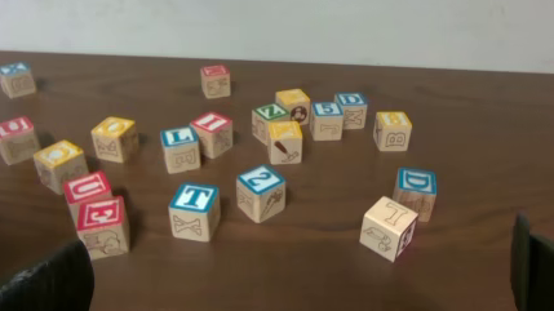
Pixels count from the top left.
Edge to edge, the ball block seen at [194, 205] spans 3.8 cm.
